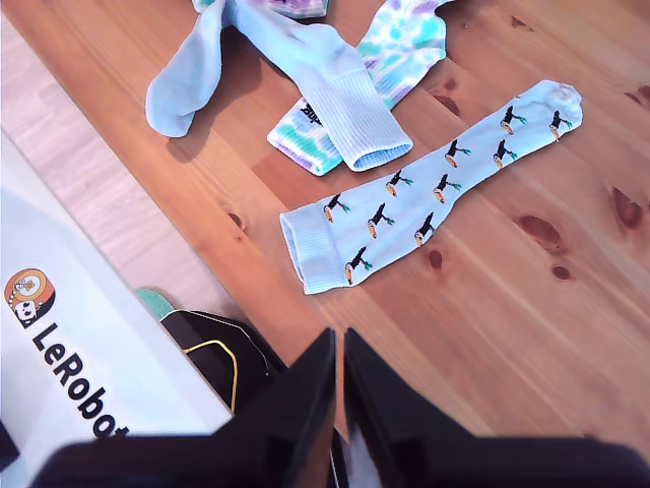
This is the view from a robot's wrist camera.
### Check: the spot at (272, 117) nearer than 1000 mm to camera?
A. Yes
B. No
A

### the depth at the spot at (438, 109)?
A. 449 mm
B. 824 mm
A

### What's the camera's distance to the spot at (258, 440)?
A. 255 mm
B. 121 mm
C. 57 mm
C

### Is the spot at (61, 33) out past 310 mm from the camera?
A. No
B. Yes
B

### The spot at (9, 234) — depth?
A. 393 mm
B. 695 mm
C. 222 mm
A

### I'm wondering how far the spot at (582, 128) is from the spot at (272, 117).
A. 203 mm
B. 295 mm
C. 429 mm
B

### I want the one farther from the camera, the spot at (538, 309) or the spot at (582, 128).
A. the spot at (582, 128)
B. the spot at (538, 309)
A

